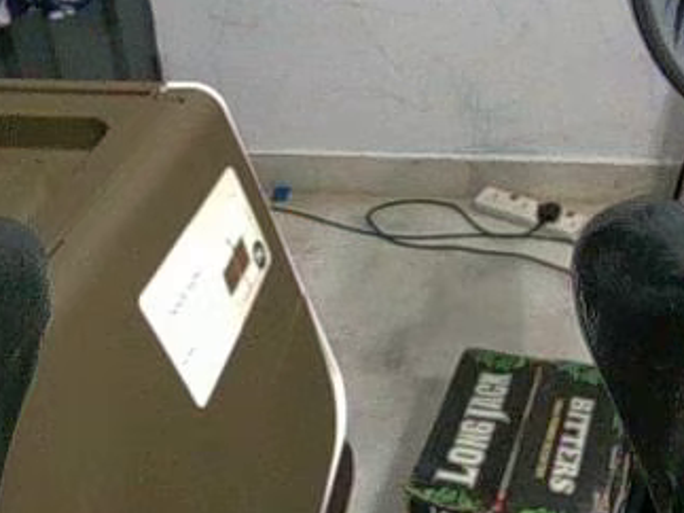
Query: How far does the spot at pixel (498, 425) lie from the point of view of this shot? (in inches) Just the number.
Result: 37.4
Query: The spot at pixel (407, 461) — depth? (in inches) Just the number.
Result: 43.0
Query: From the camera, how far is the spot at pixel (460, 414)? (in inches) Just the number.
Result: 38.2
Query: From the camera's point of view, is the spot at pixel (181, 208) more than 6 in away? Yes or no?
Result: Yes.
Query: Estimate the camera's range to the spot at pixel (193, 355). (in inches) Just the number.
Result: 12.3
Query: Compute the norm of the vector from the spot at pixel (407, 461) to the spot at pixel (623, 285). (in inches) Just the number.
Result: 40.6
